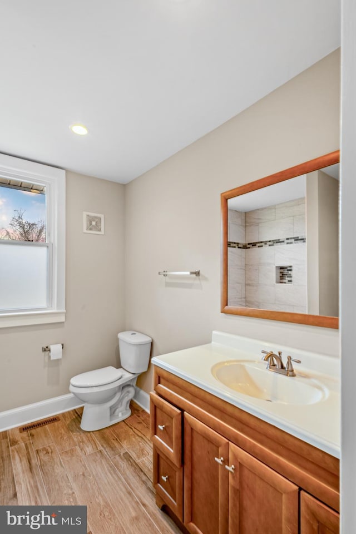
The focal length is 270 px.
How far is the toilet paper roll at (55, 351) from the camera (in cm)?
250.6
